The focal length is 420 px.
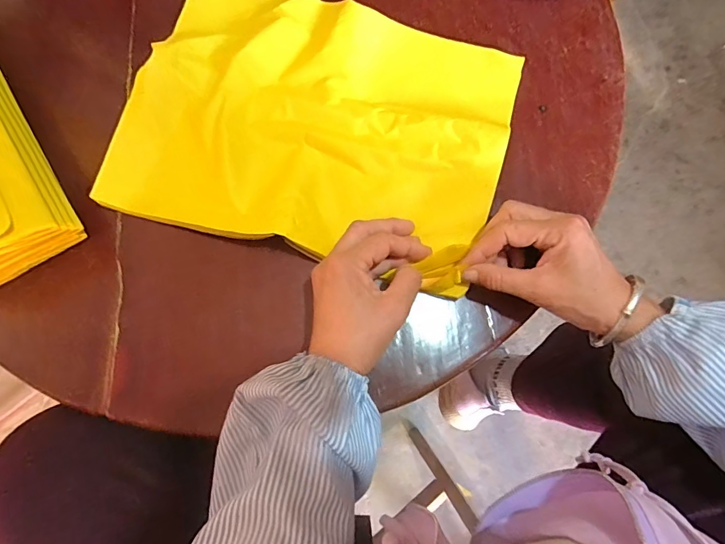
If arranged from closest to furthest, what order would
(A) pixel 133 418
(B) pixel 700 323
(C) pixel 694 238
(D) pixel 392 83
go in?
(B) pixel 700 323, (A) pixel 133 418, (D) pixel 392 83, (C) pixel 694 238

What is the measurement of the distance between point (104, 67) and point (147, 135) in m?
0.114

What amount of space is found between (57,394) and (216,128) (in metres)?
0.269

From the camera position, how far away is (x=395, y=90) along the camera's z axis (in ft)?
1.313

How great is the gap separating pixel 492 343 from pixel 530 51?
0.984ft

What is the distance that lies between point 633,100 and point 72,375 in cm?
122.1

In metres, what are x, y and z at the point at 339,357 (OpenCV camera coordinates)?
(-0.016, 0.060, 0.293)

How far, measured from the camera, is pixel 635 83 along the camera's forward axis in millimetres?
1013

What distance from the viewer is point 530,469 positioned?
832 millimetres

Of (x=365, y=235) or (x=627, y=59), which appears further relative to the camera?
(x=627, y=59)

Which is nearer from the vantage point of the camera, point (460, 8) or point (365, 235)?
point (365, 235)

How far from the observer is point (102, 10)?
43.1cm

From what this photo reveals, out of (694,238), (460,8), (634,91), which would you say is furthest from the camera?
(634,91)

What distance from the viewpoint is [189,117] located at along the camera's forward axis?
14.86 inches

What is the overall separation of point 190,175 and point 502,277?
0.943 ft

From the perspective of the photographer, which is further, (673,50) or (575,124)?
(673,50)

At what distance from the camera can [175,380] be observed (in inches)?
14.05

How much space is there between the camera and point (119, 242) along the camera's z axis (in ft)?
1.243

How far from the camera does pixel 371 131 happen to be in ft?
1.287

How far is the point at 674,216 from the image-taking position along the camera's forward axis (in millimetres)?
928

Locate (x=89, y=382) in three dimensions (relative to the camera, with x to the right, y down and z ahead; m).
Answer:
(-0.234, 0.095, 0.356)

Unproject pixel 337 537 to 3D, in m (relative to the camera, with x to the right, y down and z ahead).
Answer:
(-0.016, 0.168, 0.266)

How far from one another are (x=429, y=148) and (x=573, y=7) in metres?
0.245
